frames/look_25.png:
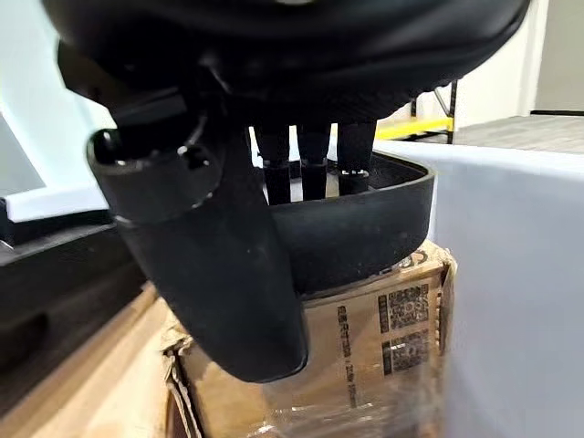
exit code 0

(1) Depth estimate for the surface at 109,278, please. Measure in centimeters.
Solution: 12.1
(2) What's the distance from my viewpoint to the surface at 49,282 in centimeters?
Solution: 11.0
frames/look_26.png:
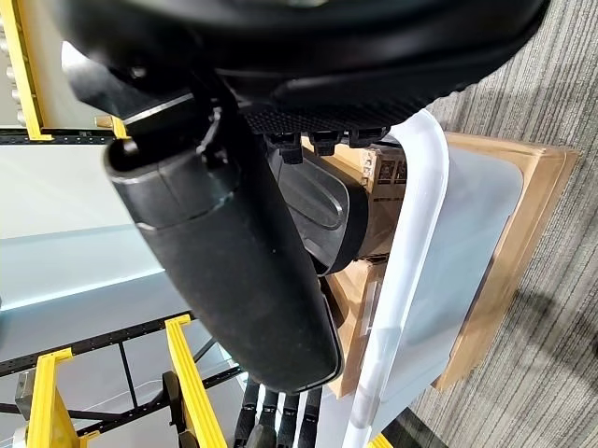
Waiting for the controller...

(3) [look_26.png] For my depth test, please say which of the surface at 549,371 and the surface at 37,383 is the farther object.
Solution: surface at 37,383
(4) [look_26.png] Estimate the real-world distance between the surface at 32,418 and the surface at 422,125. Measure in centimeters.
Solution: 111.8
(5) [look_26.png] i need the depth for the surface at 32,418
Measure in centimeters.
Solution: 73.3
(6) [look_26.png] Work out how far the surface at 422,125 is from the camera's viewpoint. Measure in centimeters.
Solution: 23.7
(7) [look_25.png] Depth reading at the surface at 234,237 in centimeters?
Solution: 6.2
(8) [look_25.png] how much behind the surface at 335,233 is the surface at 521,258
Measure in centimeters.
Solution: 3.4
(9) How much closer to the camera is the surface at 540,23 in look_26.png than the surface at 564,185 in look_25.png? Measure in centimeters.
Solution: 4.8
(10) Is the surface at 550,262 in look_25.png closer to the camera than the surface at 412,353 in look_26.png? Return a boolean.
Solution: true
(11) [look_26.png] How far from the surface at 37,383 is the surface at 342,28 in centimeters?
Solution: 119.3
